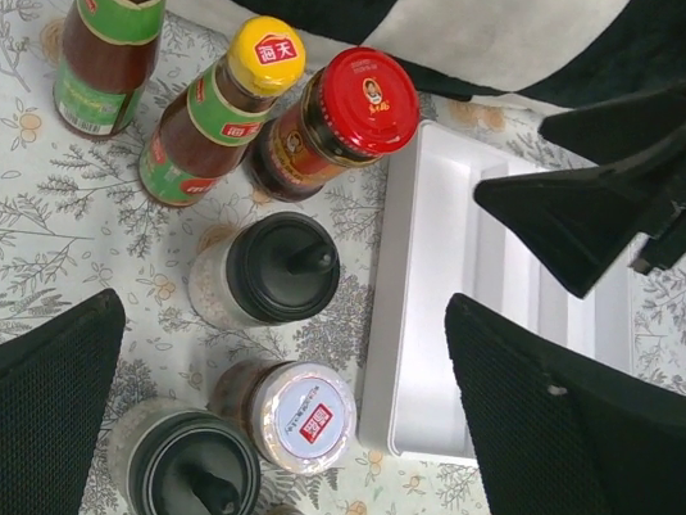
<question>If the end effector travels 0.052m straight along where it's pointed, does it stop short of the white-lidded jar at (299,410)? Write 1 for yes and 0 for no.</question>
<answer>0</answer>
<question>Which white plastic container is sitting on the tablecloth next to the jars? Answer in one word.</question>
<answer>Tray</answer>
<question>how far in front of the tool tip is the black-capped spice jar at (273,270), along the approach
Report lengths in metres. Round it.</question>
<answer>0.10</answer>
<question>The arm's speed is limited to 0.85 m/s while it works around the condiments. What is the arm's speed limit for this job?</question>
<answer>The arm's speed limit is 0.85 m/s.</answer>
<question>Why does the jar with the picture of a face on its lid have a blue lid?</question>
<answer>The lid with the face on it is red, not blue.</answer>
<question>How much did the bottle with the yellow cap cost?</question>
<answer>I can't tell from the photo what that bottle cost.</answer>
